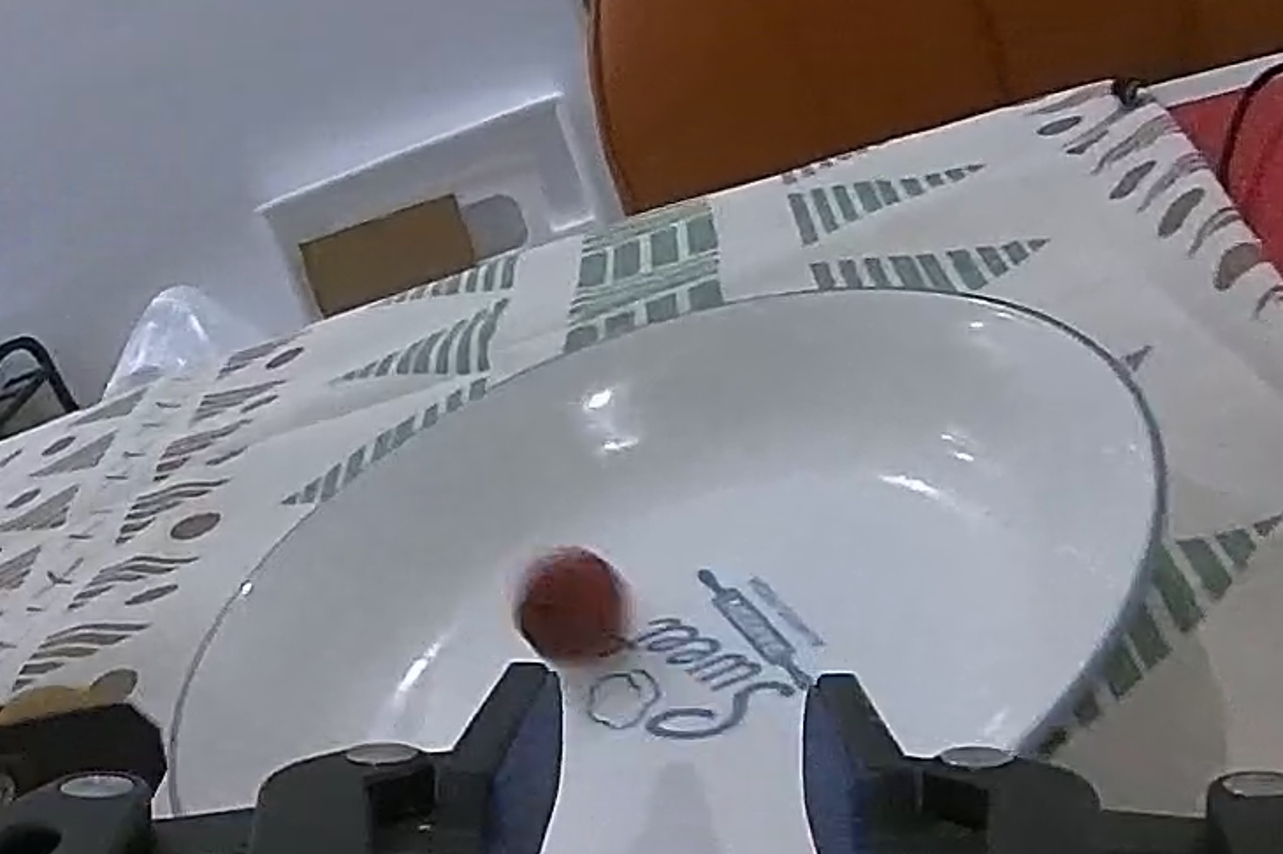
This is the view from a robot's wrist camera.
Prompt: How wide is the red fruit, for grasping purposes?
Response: Somewhere near 2.5 cm.

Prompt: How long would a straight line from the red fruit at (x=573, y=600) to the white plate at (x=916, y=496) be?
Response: 7.9 cm

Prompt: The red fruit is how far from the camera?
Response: Looks like 28.3 cm.

